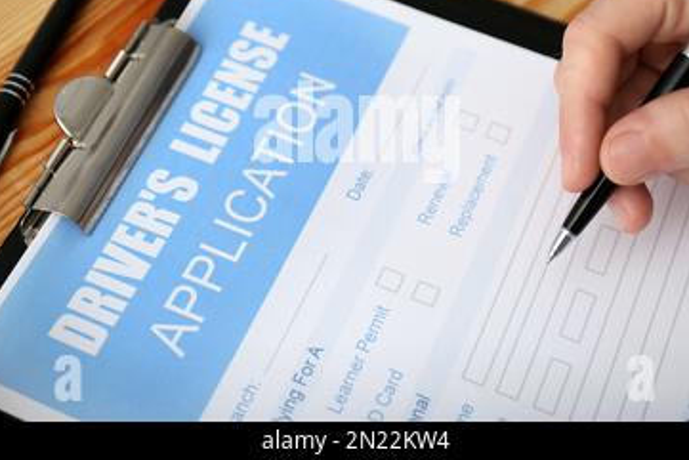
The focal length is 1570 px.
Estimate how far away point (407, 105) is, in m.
0.527
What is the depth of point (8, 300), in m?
0.484
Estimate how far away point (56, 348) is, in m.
0.476
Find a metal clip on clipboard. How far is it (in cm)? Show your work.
Pixel: (107, 126)
Edges: (29, 241), (174, 27)
Apparent span = √((174 - 29)² + (241 - 27)²) = 258 px
Physical span ≈ 8.5 cm
Distance from the camera = focal length · physical span / apparent span = 1570 · 8.5 / 258 = 51.7 cm
